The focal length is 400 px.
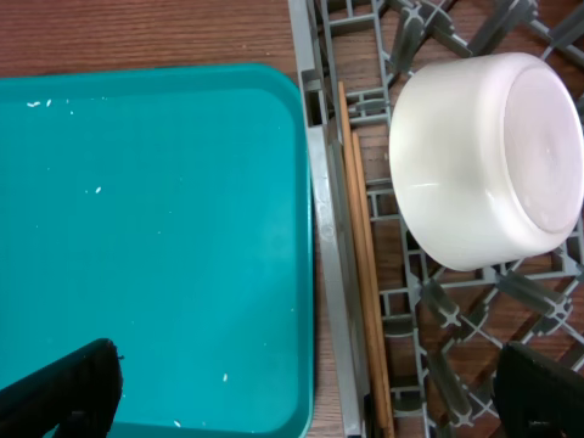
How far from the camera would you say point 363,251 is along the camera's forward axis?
10.35 inches

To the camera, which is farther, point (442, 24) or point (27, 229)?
point (27, 229)

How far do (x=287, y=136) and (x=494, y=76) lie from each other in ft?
0.54

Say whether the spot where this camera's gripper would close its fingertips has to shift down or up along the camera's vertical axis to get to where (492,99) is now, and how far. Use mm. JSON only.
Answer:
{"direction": "up", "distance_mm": 86}

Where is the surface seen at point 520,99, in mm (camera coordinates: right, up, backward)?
(101, 53, -170)

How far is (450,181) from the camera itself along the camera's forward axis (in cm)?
17.4

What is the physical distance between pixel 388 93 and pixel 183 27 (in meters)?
0.17

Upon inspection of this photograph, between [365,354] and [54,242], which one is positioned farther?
[54,242]

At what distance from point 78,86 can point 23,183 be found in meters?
0.10

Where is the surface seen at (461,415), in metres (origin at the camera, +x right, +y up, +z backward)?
(0.095, -0.110, -0.217)

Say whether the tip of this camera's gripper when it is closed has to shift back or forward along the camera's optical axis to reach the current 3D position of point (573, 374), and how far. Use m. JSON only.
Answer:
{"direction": "back", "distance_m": 0.022}

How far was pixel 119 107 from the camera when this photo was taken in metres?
0.33

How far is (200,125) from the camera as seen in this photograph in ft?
1.04

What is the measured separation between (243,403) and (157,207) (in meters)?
0.17

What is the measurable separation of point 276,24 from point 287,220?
0.15 meters

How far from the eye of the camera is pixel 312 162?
0.20 meters

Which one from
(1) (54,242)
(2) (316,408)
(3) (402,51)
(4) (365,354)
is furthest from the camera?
(1) (54,242)

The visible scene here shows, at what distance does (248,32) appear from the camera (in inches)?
12.20

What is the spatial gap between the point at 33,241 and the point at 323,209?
28.1 cm

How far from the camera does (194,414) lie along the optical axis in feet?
1.07

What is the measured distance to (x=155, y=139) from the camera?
324 mm

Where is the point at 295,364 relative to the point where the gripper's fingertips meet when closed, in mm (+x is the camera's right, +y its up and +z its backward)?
(-1, -79, -213)

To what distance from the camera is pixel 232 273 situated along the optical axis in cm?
31.5

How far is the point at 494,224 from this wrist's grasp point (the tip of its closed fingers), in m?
0.12

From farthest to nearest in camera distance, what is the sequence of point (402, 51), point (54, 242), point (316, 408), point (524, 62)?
point (54, 242), point (316, 408), point (402, 51), point (524, 62)

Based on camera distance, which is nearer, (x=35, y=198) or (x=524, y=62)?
(x=524, y=62)

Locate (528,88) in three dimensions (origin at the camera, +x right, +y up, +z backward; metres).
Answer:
(0.108, 0.060, -0.174)
